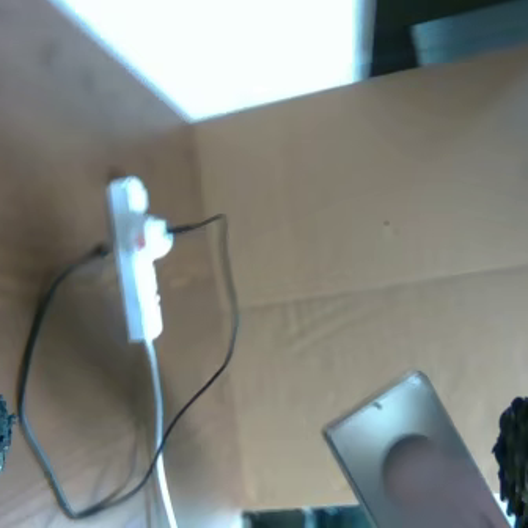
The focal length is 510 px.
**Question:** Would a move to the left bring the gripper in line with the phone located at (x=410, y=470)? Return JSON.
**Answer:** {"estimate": false}

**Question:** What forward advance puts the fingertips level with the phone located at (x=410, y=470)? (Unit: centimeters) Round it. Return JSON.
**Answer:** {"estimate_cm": 15}

